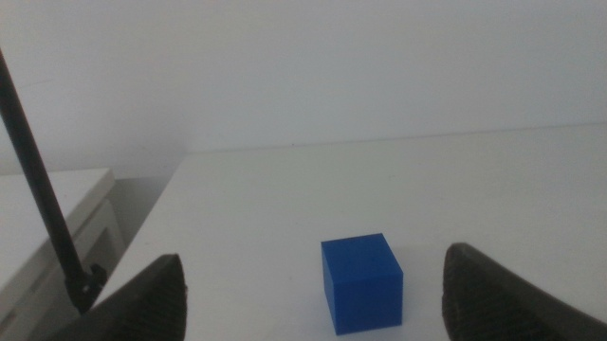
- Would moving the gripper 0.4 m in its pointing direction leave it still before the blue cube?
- no
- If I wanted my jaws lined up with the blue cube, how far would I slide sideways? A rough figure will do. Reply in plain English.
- Looks like 0.04 m right.
